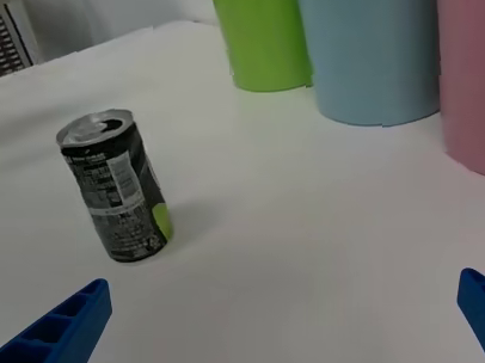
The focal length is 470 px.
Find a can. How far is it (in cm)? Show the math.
Position in the image: (116, 185)
Endpoints: (89, 114), (146, 257)
Span in the image = √((146 - 89)² + (257 - 114)²) = 154 px
Physical span ≈ 11.2 cm
Distance = focal length · physical span / span in the image = 470 · 11.2 / 154 = 34.2 cm
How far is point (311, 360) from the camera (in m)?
0.25
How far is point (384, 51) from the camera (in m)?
0.43
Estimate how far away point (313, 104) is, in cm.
54.6
